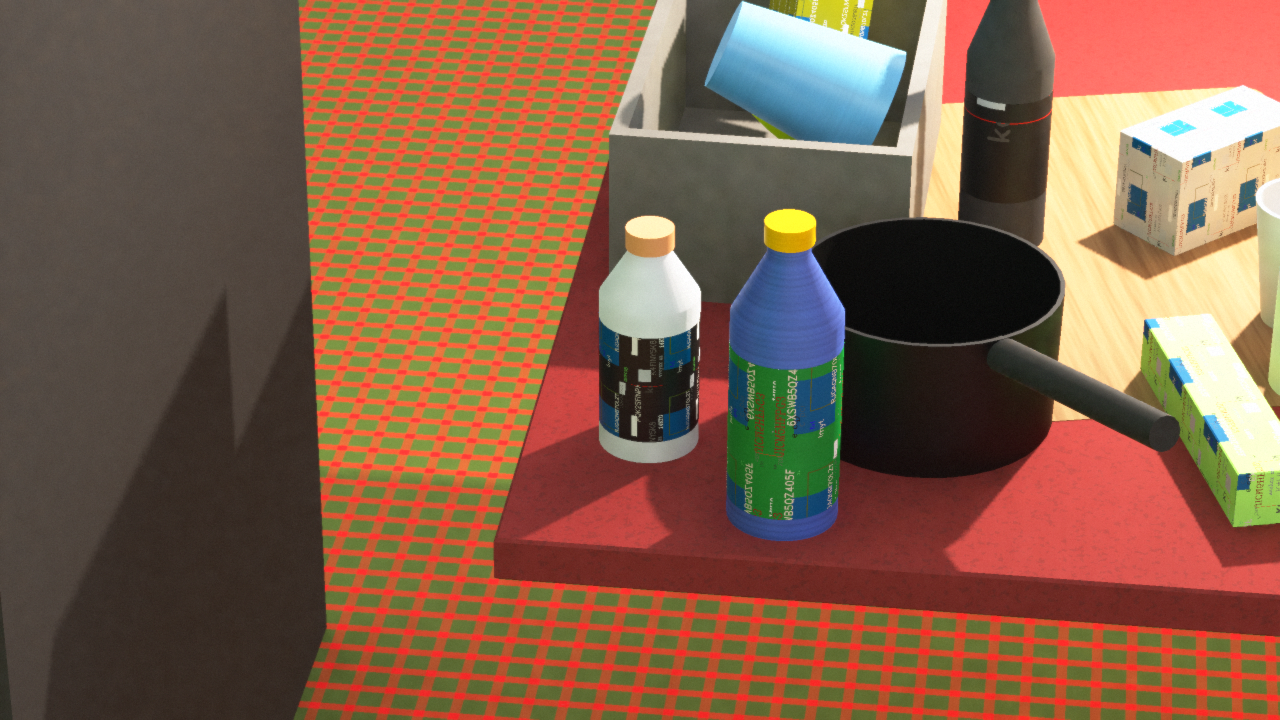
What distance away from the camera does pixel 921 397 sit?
223.4 cm

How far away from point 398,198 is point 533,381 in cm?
43.6

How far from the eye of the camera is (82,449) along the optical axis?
2.428 metres

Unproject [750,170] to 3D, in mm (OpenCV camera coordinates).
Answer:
(73, -125, 2406)

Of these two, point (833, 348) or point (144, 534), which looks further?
point (144, 534)

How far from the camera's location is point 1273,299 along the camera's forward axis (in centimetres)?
241.8

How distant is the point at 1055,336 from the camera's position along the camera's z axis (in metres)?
2.269

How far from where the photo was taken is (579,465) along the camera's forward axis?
2276 mm

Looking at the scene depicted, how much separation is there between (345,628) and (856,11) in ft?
3.305

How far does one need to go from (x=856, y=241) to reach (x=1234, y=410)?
0.269 m

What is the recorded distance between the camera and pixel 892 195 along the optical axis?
7.870 feet

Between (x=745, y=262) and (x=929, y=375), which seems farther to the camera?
(x=745, y=262)

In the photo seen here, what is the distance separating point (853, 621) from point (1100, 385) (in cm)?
122.6

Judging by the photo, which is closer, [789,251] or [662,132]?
[789,251]

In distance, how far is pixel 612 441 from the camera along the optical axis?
7.488 ft

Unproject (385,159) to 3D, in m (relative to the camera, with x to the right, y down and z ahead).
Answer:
(-0.289, -0.228, 4.153)

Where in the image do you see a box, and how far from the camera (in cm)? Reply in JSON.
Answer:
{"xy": [1197, 170], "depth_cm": 249.6}

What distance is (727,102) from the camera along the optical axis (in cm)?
270.6
